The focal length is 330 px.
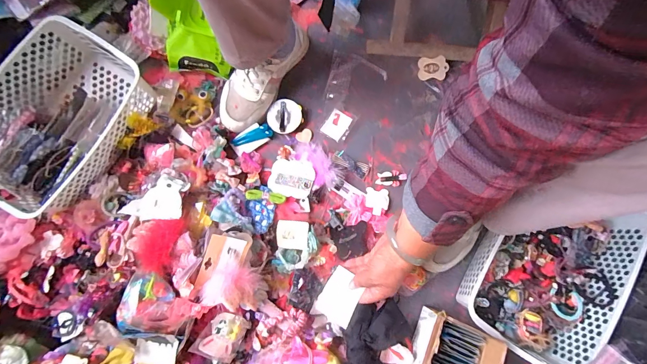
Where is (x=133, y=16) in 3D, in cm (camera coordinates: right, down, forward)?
(-33.1, -28.8, 58.8)

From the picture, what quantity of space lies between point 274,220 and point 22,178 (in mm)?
434

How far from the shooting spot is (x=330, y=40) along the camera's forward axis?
0.663 metres

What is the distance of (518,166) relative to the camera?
265 millimetres

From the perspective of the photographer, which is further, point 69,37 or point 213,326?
point 69,37

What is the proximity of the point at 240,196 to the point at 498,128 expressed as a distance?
1.382ft

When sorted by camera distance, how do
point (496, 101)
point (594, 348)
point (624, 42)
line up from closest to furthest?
point (624, 42) → point (496, 101) → point (594, 348)

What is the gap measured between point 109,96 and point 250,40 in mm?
343

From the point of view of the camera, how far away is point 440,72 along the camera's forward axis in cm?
64.5

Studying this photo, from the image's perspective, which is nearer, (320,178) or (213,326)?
(213,326)

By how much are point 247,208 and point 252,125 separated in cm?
15.5

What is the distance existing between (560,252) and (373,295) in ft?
1.043

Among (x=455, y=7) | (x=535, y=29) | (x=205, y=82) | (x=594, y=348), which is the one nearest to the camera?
(x=535, y=29)

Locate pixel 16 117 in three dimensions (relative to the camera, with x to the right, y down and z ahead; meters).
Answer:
(-0.542, -0.114, 0.600)

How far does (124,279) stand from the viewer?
53.5 cm

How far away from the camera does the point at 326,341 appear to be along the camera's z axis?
0.518 meters

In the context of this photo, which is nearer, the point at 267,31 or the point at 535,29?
the point at 535,29

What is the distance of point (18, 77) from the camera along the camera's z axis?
0.571 meters

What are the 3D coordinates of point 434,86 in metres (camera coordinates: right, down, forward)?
(0.219, -0.189, 0.653)

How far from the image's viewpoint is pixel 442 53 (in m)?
0.640

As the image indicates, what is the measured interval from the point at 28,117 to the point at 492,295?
845mm

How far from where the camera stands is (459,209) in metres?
0.335

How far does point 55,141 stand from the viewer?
58.1 centimetres
